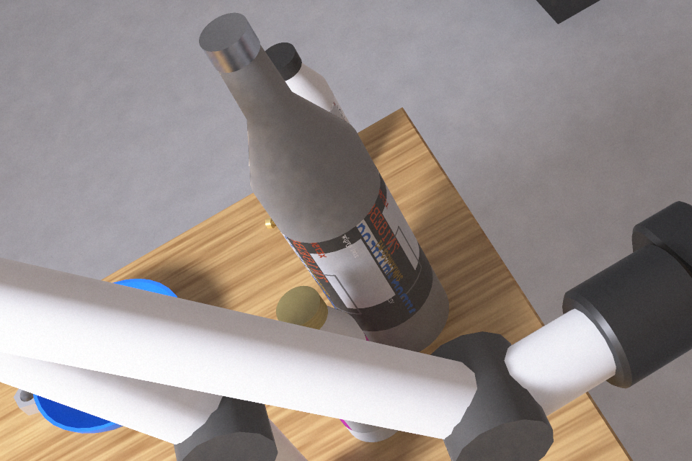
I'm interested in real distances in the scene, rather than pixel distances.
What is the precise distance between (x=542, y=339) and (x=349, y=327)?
157mm

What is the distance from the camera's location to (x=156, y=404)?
22.30 inches

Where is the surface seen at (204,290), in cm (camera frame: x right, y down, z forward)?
(-11.9, 5.1, 92.1)

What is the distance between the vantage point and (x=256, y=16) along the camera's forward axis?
2.482m

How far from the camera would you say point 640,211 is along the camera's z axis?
1778 millimetres

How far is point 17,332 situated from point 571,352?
0.280 m

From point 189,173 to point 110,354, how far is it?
1.770 meters

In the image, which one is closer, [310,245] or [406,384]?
[406,384]

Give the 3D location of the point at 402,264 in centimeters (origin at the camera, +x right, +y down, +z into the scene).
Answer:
(3.8, 2.3, 74.2)

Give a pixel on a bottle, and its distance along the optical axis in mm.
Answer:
(329, 198), 669 mm

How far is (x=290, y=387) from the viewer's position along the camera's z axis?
528 mm

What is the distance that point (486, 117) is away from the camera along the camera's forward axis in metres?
2.030

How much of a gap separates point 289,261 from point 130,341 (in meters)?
0.410

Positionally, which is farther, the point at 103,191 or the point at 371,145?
the point at 103,191

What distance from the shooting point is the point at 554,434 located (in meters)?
0.724

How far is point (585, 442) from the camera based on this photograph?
0.713m

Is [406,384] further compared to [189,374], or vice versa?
[406,384]

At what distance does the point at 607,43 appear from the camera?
2.026m
